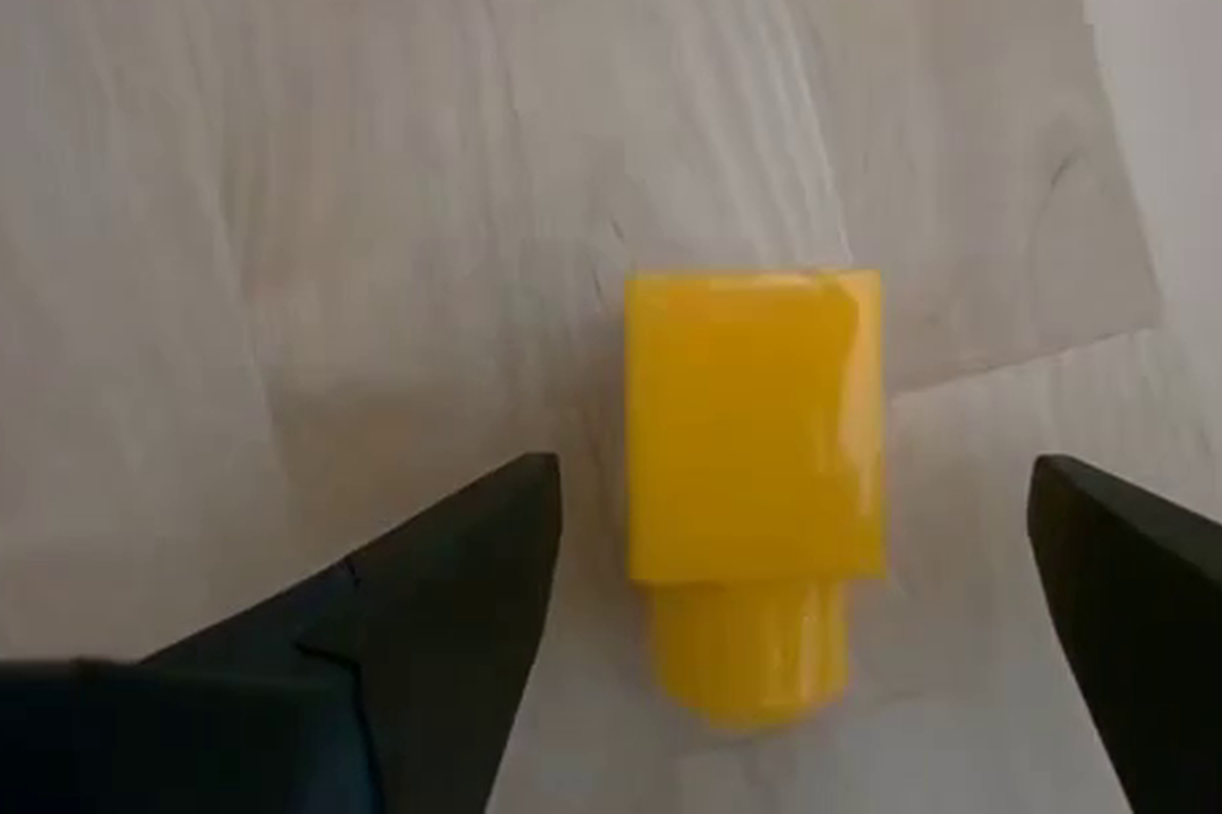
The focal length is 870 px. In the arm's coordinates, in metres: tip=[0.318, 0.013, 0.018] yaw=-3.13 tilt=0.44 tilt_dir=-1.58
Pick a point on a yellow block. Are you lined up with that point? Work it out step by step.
Yellow block: at (753, 345)
Where the gripper would land: (796, 484)
Offset right in the image ~ -0.006 m
Offset up in the image ~ 0.017 m
Image right, in the arm's axes = (cos(yaw), sin(yaw)) = (cos(-3.13), sin(-3.13)) = (-1.000, -0.012)
Image up, in the arm's axes = (-sin(yaw), cos(yaw)) = (0.012, -1.000)
Move = offset right * image right + offset up * image up = -0.006 * (-1.000, -0.012) + 0.017 * (0.012, -1.000) = (0.006, -0.017) m
Goal = tip + move = (0.318, 0.013) + (0.006, -0.017) = (0.324, -0.004) m
Length of the move = sqrt(0.006**2 + (-0.017)**2) = 0.018 m
Lined up (within 0.02 m)? 0.018 < 0.02, so yes
